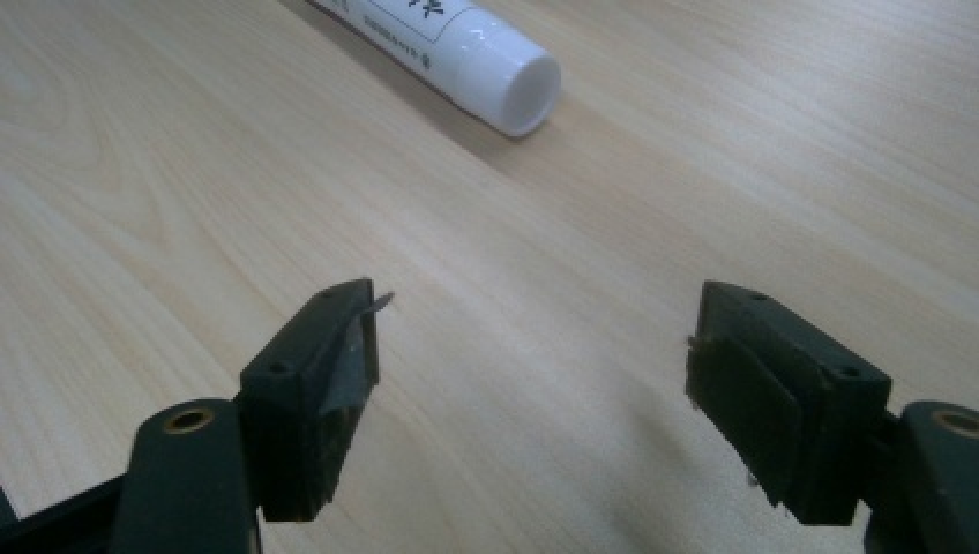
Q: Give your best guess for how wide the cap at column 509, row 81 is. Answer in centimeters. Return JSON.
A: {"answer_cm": 3.1}
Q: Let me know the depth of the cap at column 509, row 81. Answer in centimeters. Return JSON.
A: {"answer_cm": 14.8}
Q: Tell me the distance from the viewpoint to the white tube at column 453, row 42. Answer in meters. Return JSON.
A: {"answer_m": 0.154}
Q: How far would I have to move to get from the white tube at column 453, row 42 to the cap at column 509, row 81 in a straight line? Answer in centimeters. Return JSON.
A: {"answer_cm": 2.3}
